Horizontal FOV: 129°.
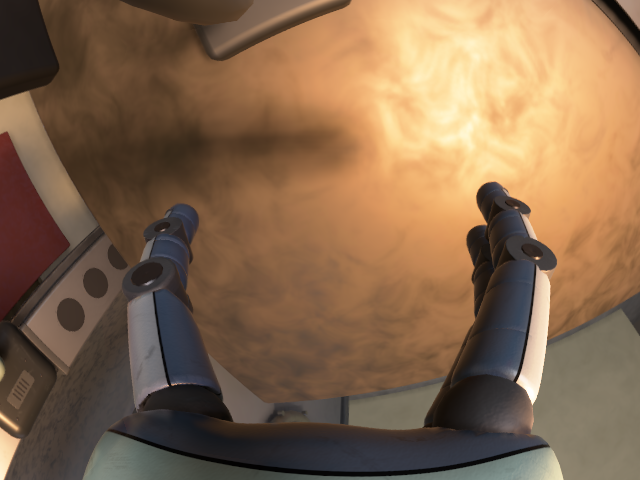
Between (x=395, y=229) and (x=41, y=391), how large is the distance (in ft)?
1.95

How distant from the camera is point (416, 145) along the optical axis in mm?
227

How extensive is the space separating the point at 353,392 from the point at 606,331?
8.354ft

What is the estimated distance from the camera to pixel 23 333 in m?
0.28

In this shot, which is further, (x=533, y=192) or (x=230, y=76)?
(x=533, y=192)

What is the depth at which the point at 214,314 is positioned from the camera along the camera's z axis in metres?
0.37

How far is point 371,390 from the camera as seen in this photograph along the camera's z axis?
46.0 cm

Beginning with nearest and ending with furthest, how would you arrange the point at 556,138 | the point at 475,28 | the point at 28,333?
1. the point at 475,28
2. the point at 556,138
3. the point at 28,333

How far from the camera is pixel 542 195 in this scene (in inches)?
9.34

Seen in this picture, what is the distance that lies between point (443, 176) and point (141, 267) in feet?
0.80

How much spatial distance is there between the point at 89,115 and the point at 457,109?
0.37 metres

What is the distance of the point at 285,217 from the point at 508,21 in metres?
0.28

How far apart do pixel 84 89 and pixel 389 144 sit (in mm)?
321

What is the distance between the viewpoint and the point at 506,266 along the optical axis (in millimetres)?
64

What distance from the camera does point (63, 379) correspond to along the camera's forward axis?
61.0 cm

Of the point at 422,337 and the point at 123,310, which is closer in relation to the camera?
the point at 422,337

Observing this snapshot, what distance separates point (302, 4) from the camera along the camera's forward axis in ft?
0.49

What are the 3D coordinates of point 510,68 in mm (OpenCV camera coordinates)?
(165, -148, 176)

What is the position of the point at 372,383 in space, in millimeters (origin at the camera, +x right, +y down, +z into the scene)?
(91, 248, 445)

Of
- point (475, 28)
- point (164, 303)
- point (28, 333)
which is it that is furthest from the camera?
point (28, 333)

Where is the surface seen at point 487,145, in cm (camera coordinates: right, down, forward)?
(15.2, -8.6, 21.8)

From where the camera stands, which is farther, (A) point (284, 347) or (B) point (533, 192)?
(A) point (284, 347)

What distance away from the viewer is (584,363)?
136.9cm
